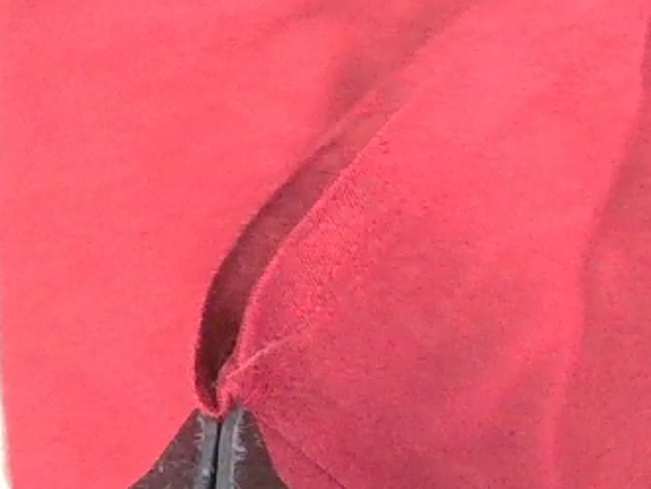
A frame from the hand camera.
The surface at (539, 484) is how far from the camera in metres?
Answer:
approximately 0.211 m
Guess how far the surface at (406, 328) is from the lens. [metres]
Answer:
approximately 0.192 m
distance camera the cloth at (471, 256)
[metres]
It may not be in the frame, in which case answer "not visible".
Answer:
approximately 0.192 m
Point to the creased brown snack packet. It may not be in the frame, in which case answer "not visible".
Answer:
not visible
